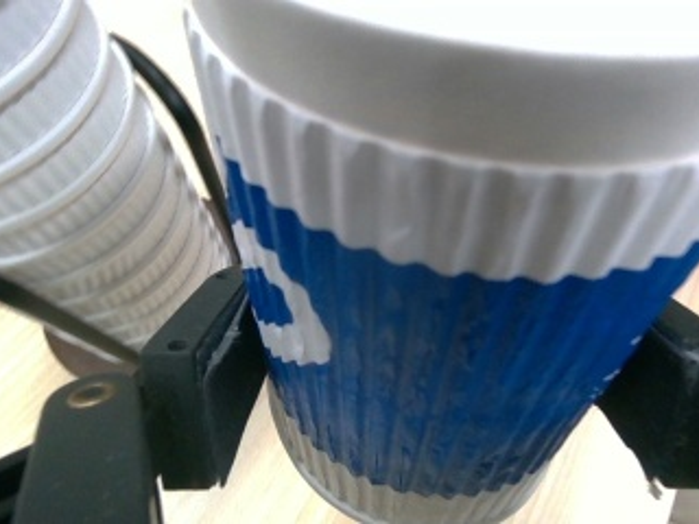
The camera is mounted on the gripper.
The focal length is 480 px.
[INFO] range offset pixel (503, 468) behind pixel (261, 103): 30 millimetres
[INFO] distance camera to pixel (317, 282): 54 millimetres
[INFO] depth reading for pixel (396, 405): 63 millimetres
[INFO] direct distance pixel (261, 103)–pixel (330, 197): 11 millimetres
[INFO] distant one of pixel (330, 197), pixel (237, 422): pixel (237, 422)
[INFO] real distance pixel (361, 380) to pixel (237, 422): 30 millimetres
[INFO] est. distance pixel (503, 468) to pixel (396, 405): 25 millimetres
